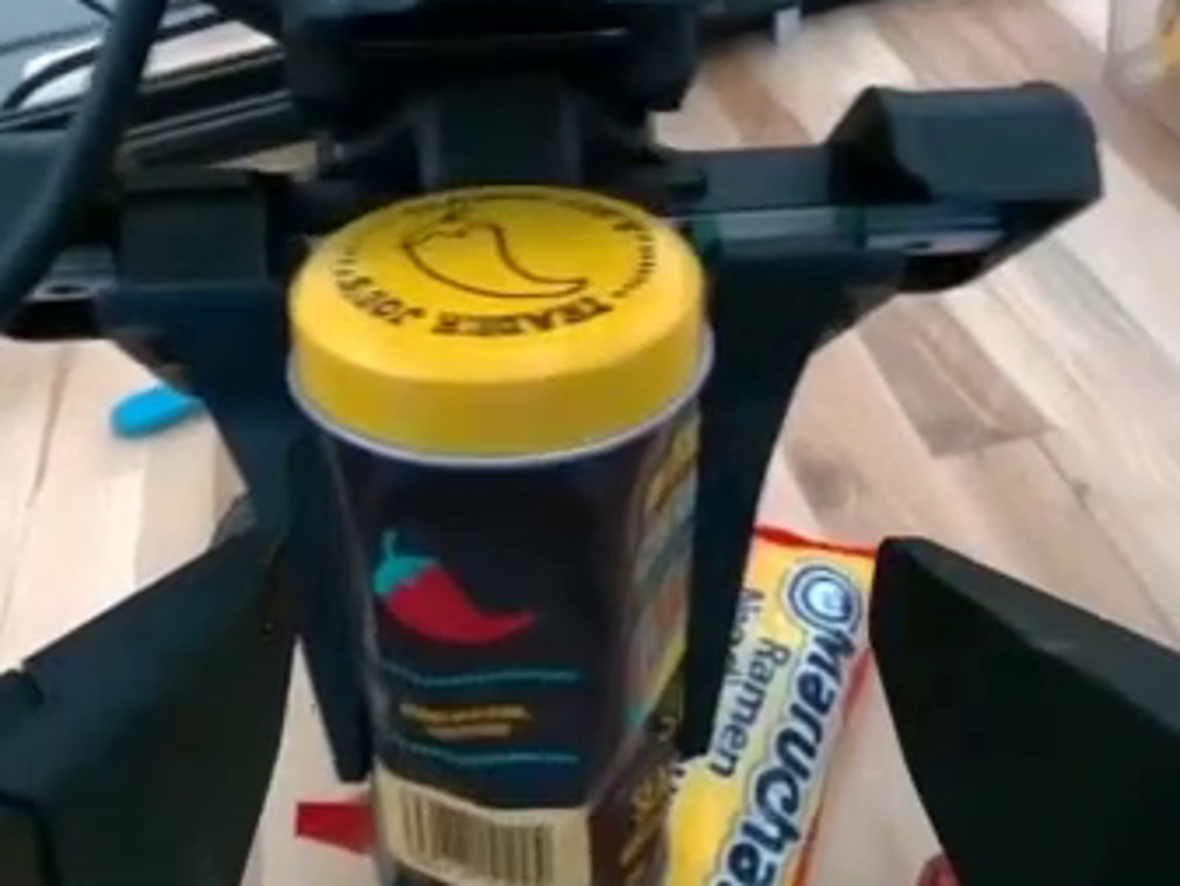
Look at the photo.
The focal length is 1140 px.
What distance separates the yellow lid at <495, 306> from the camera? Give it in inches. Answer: 4.9 inches
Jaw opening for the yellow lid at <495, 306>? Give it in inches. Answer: 1.7 inches
